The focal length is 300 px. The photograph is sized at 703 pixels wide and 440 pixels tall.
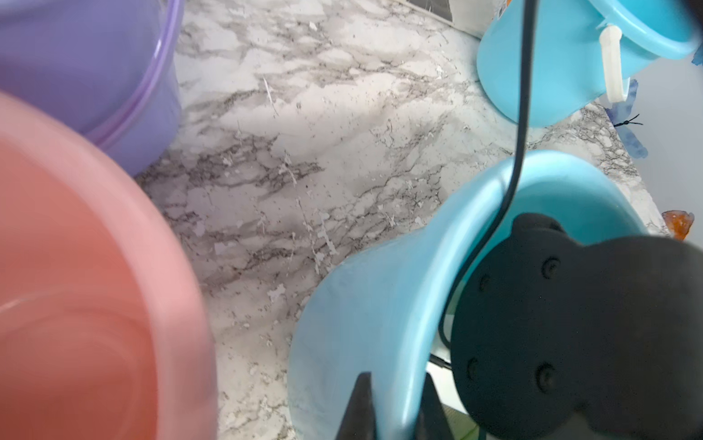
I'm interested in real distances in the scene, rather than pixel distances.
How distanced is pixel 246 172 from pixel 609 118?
2.236 ft

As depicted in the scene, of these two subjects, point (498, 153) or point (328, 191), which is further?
point (498, 153)

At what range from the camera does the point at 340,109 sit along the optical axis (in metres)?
0.358

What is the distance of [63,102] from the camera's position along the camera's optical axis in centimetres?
16.7

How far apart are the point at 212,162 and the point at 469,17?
1.489ft

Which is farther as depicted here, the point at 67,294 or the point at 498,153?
the point at 498,153

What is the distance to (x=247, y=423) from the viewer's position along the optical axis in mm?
247

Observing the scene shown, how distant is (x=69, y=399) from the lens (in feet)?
0.748

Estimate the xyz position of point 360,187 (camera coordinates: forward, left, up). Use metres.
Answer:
(0.333, -0.012, 0.033)

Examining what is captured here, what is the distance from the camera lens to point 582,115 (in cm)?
49.0

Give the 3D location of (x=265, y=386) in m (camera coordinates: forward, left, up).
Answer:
(0.257, 0.067, -0.124)

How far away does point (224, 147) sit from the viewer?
308mm

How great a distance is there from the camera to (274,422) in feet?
0.824

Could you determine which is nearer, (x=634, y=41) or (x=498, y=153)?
(x=634, y=41)

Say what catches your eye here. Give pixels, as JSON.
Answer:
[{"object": "blue bucket wall", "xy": [371, 312]}]

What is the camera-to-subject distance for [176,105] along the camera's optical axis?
10.59 inches

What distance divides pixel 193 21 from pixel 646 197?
700mm

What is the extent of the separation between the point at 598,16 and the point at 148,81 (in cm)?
38.0
